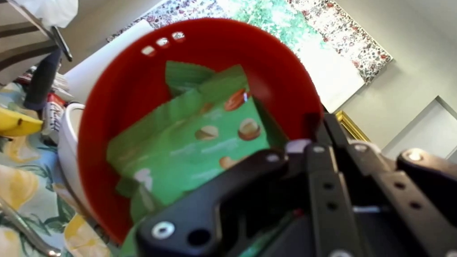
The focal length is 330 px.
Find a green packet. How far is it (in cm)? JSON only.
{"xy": [198, 135], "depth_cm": 15.4}
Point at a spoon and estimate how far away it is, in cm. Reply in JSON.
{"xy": [18, 220], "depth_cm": 35.6}
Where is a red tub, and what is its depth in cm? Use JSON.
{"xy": [225, 46], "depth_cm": 18.4}
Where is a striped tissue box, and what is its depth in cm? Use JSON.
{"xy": [6, 36], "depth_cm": 46.3}
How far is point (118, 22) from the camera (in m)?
2.233
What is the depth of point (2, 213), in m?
0.354
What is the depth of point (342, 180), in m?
0.100
